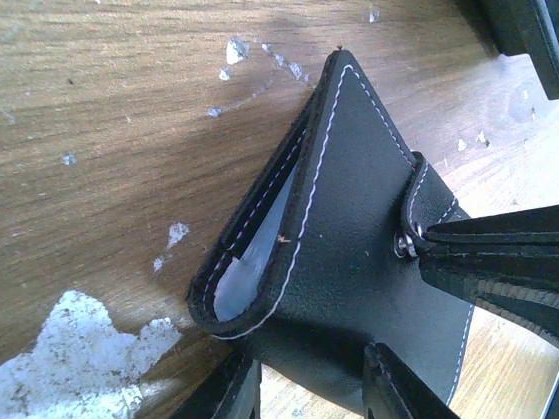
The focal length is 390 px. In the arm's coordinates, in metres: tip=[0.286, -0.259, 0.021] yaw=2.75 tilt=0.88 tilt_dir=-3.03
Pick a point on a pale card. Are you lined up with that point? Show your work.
Pale card: pixel (243, 269)
Spot straight below the gripper: (310, 368)
Gap right in the picture ≈ -0.016 m
Gap up in the picture ≈ 0.026 m
Picture right, in the arm's axes = (cos(yaw), sin(yaw)) = (cos(2.75), sin(2.75)) = (-0.924, 0.382)
Picture up, in the arm's axes = (-sin(yaw), cos(yaw)) = (-0.382, -0.924)
Move = gap right · picture right + gap up · picture up = -0.016 · (-0.924, 0.382) + 0.026 · (-0.382, -0.924) = (0.005, -0.030) m
Goal = tip + move = (0.286, -0.259) + (0.005, -0.030) = (0.291, -0.289) m
Distance to move = √(0.005² + (-0.030)²) = 0.030 m
Lined up (within 0.02 m)? 0.030 ≥ 0.02, so no
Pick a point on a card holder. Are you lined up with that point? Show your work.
Card holder: pixel (359, 213)
Spot straight below the gripper: (310, 368)
Gap right in the picture ≈ 0.007 m
Gap up in the picture ≈ 0.038 m
Picture right, in the arm's axes = (cos(yaw), sin(yaw)) = (cos(2.75), sin(2.75)) = (-0.924, 0.382)
Picture up, in the arm's axes = (-sin(yaw), cos(yaw)) = (-0.382, -0.924)
Move = gap right · picture right + gap up · picture up = 0.007 · (-0.924, 0.382) + 0.038 · (-0.382, -0.924) = (-0.021, -0.032) m
Goal = tip + move = (0.286, -0.259) + (-0.021, -0.032) = (0.265, -0.291) m
Distance to move = √((-0.021)² + (-0.032)²) = 0.038 m
Lined up (within 0.02 m)? 0.038 ≥ 0.02, so no
